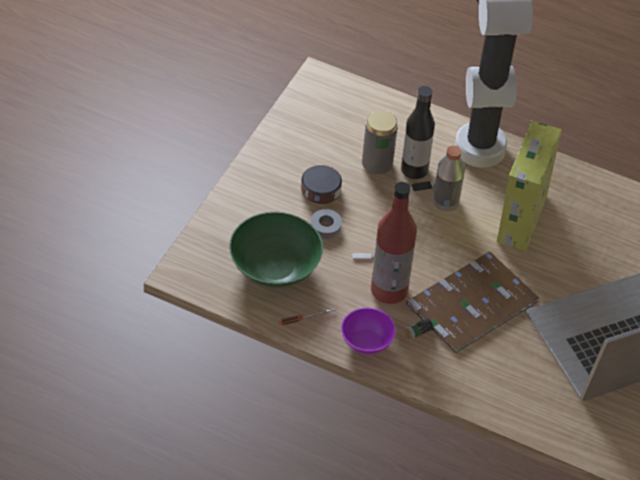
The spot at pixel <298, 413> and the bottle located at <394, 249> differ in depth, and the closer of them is the bottle located at <394, 249>.
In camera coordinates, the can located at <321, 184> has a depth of 3.7 m.
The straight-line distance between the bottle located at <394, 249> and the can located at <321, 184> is 0.3 m.
